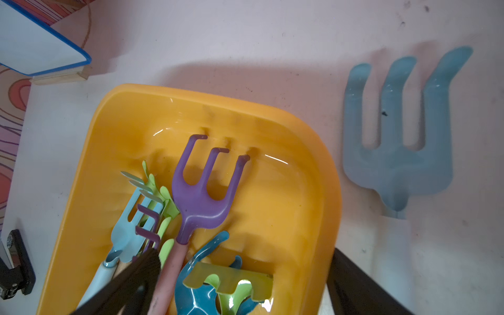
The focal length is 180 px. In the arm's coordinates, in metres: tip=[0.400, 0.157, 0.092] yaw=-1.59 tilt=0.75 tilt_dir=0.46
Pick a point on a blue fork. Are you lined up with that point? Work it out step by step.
Blue fork: at (395, 163)
Spot straight below the gripper: (278, 230)
Error right in the picture ~ 0.091 m
Error up in the picture ~ 0.053 m
Picture right, in the arm's axes = (cos(yaw), sin(yaw)) = (cos(-1.59), sin(-1.59)) = (-0.019, -1.000)
Picture up, in the arm's axes = (-sin(yaw), cos(yaw)) = (1.000, -0.019)
Move = error right * picture right + error up * picture up = 0.091 * (-0.019, -1.000) + 0.053 * (1.000, -0.019) = (0.051, -0.092) m
Goal = tip + move = (0.400, 0.157) + (0.051, -0.092) = (0.451, 0.065) m
Distance to move = sqrt(0.051**2 + (-0.092)**2) = 0.105 m
Lined up (within 0.02 m)? 0.105 >= 0.02, so no
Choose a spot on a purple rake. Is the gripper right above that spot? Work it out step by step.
Purple rake: at (203, 197)
Spot straight below the gripper: (278, 230)
Error right in the picture ~ -0.064 m
Error up in the picture ~ 0.028 m
Picture right, in the arm's axes = (cos(yaw), sin(yaw)) = (cos(-1.59), sin(-1.59)) = (-0.019, -1.000)
Picture up, in the arm's axes = (-sin(yaw), cos(yaw)) = (1.000, -0.019)
Move = error right * picture right + error up * picture up = -0.064 * (-0.019, -1.000) + 0.028 * (1.000, -0.019) = (0.029, 0.063) m
Goal = tip + move = (0.400, 0.157) + (0.029, 0.063) = (0.429, 0.220) m
Distance to move = sqrt(0.029**2 + 0.063**2) = 0.069 m
Lined up (within 0.02 m)? 0.069 >= 0.02, so no
